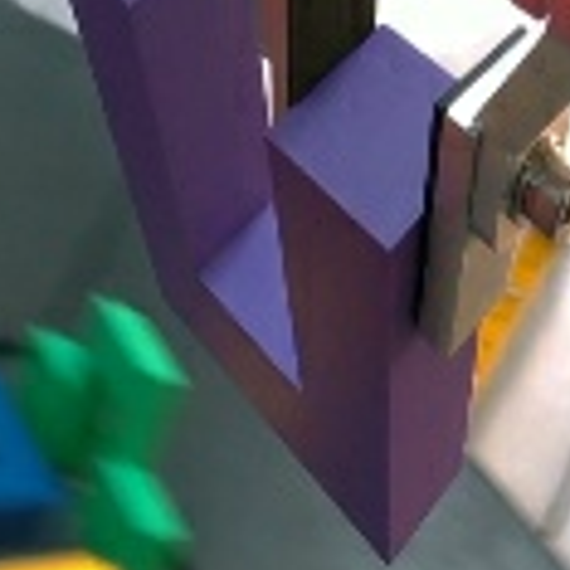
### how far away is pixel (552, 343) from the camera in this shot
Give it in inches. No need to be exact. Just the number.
24

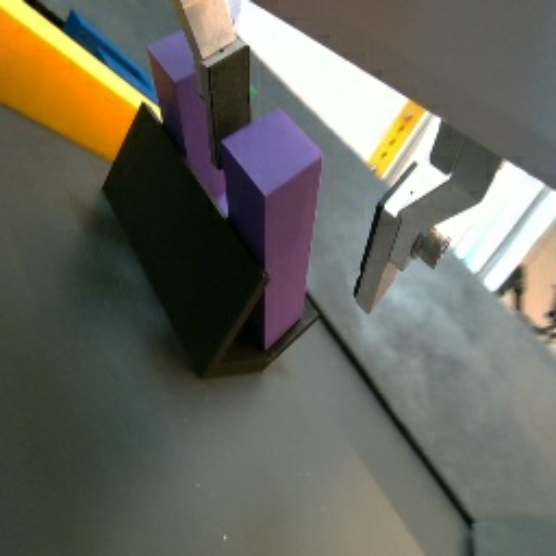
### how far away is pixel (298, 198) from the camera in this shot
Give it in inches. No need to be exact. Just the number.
6

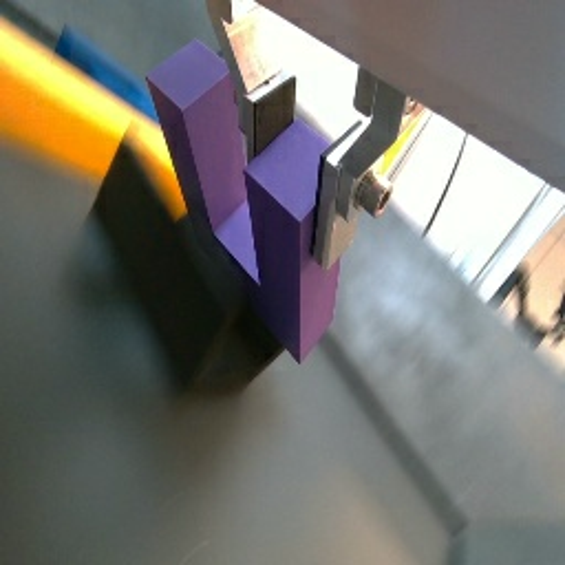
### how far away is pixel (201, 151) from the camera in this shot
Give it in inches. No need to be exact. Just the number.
7

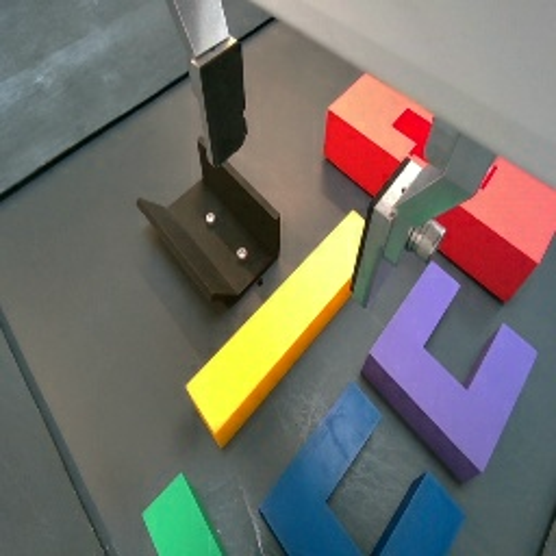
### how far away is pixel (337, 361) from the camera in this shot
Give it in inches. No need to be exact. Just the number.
12

